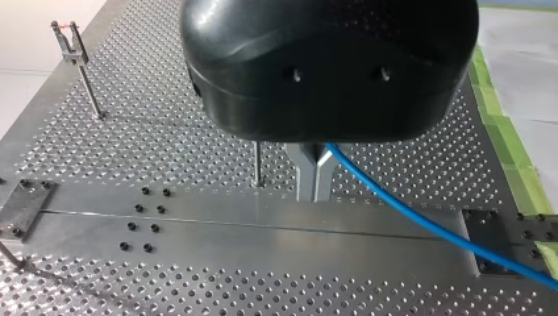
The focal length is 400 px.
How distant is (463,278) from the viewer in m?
0.50

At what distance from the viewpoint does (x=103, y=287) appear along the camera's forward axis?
47.5 cm

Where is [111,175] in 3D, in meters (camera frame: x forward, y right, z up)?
(0.591, -0.254, -0.008)

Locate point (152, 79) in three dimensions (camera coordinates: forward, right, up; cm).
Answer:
(74.8, -24.5, 16.9)

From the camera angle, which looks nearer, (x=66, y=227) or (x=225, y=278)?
(x=225, y=278)

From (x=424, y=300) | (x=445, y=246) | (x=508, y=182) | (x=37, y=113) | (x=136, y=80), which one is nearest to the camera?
(x=424, y=300)

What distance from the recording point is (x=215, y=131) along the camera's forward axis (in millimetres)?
664

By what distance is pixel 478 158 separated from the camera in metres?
0.64

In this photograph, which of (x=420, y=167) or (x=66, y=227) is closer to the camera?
(x=66, y=227)

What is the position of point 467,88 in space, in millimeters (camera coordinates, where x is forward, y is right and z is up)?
(757, 347, 154)

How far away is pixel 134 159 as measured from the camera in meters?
0.61

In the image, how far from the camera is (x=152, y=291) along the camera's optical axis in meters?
0.47

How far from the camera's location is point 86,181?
0.58 meters

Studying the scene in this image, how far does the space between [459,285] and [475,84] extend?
0.44 m

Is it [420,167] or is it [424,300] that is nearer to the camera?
[424,300]

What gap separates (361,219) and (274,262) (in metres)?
0.14

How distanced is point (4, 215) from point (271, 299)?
1.232 feet

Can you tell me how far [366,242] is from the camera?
1.736 feet

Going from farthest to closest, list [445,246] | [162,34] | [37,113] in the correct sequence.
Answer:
[162,34]
[37,113]
[445,246]

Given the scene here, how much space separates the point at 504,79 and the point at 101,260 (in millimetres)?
771

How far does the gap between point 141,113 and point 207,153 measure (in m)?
0.15

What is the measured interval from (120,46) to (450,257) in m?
0.72

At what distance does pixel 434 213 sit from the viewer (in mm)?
562
